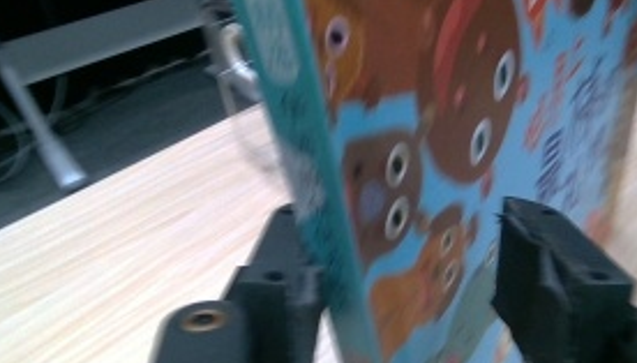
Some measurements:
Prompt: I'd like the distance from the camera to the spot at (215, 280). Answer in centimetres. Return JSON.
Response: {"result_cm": 35.7}

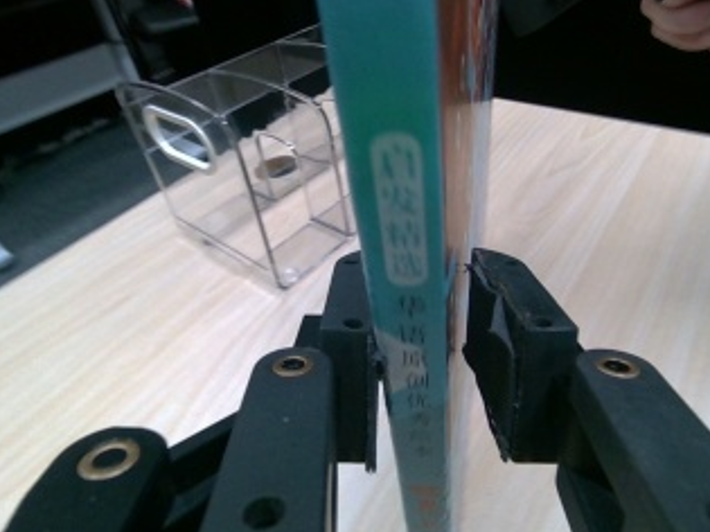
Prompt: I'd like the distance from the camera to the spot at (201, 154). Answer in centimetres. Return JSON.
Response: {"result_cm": 35.1}

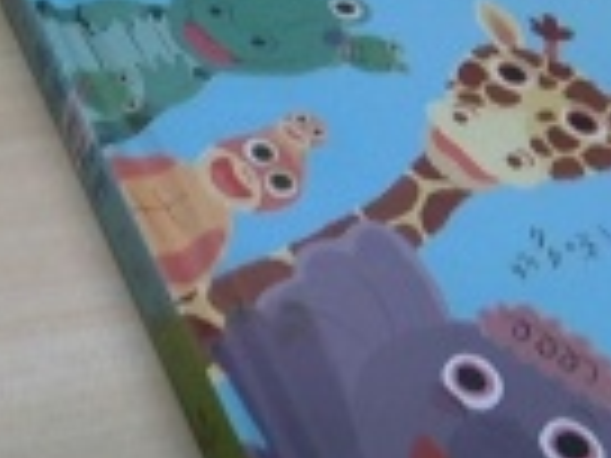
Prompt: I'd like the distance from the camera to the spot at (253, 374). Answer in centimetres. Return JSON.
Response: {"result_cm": 15.1}

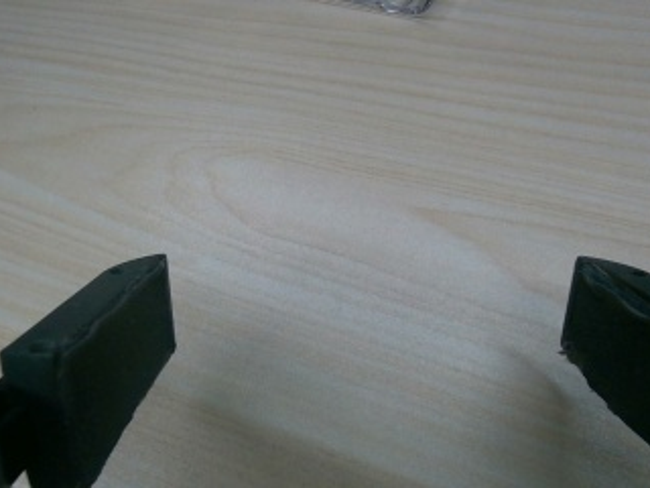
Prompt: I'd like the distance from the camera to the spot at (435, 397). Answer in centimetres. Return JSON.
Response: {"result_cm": 10.6}

